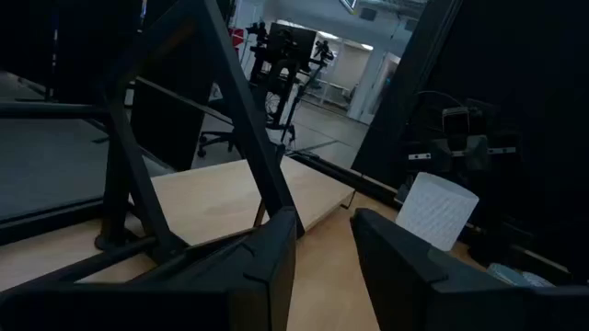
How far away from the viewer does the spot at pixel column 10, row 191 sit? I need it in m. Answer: 1.345m.
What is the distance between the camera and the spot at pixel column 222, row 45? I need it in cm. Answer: 20.6cm.
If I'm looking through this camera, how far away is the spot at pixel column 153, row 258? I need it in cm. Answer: 28.2cm.
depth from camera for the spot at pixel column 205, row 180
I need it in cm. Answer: 43.2cm.
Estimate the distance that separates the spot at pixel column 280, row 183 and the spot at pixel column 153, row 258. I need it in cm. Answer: 15.8cm.
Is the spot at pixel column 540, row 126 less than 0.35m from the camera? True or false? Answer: False.
